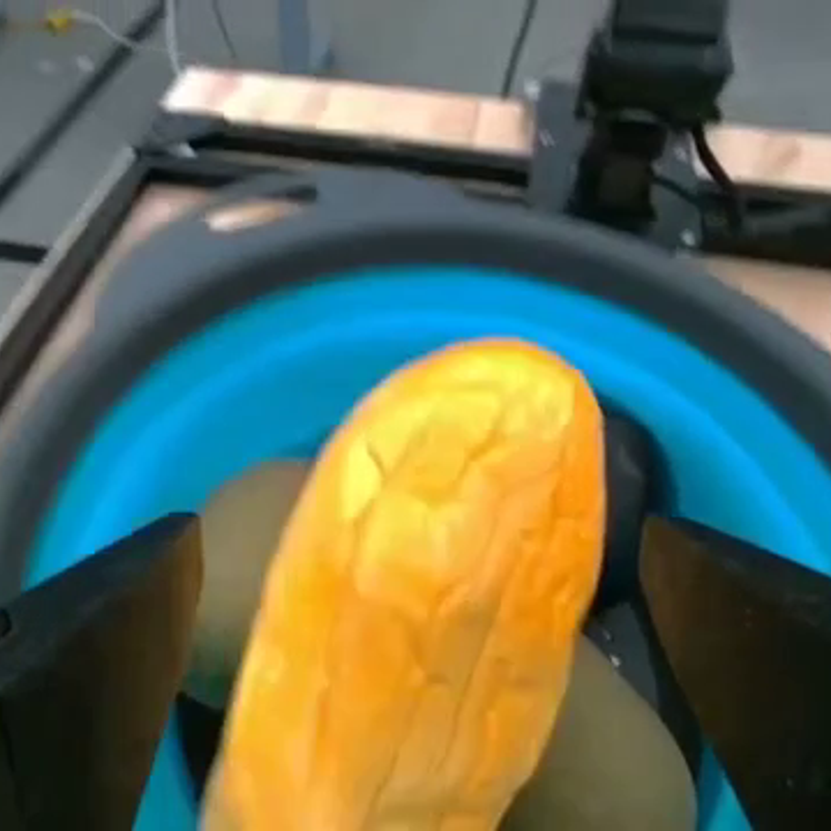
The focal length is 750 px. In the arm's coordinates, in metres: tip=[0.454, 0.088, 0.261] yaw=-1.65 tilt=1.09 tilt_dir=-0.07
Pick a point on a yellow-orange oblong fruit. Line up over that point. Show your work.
Yellow-orange oblong fruit: pixel (423, 601)
Where the gripper would land: (425, 582)
Gap right in the image ≈ 0.000 m
Gap up in the image ≈ -0.002 m
Image right, in the arm's axes = (cos(yaw), sin(yaw)) = (cos(-1.65), sin(-1.65)) = (-0.079, -0.997)
Image up, in the arm's axes = (-sin(yaw), cos(yaw)) = (0.997, -0.079)
Move = gap right × image right + gap up × image up = 0.000 × (-0.079, -0.997) + (-0.002) × (0.997, -0.079) = (-0.002, 0.000) m
Goal = tip + move = (0.454, 0.088) + (-0.002, 0.000) = (0.452, 0.088) m
Distance to move = √((-0.002)² + 0.000²) = 0.002 m
Lined up to begin with (within 0.02 m)? 0.002 < 0.02, so yes
